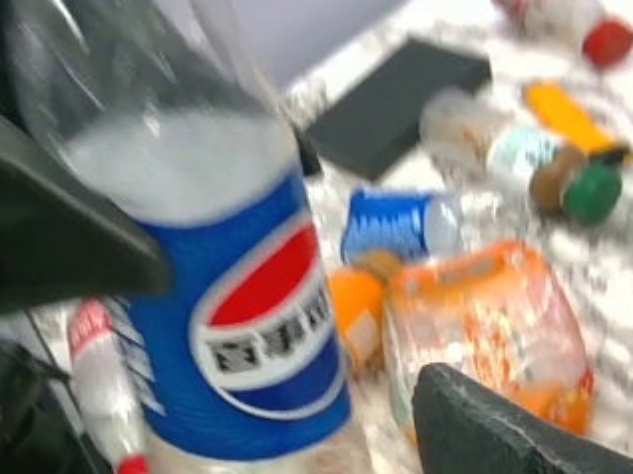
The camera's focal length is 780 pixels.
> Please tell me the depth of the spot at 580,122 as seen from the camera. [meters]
0.657 meters.
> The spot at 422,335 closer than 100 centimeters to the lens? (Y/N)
Y.
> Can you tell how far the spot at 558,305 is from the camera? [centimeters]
50.9 centimeters.
